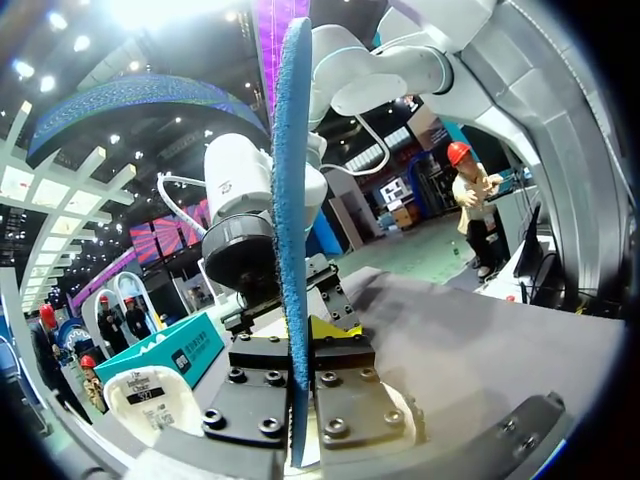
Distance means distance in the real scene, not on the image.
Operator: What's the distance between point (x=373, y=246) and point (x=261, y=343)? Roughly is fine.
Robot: Approximately 18 ft.
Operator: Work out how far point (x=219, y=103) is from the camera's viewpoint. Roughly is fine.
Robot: Approximately 12 ft.
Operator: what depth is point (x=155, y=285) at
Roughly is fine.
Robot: Approximately 19 ft.
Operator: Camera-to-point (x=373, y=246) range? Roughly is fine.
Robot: Approximately 18 ft.
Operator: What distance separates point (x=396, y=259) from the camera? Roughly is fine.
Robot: Approximately 11 ft.
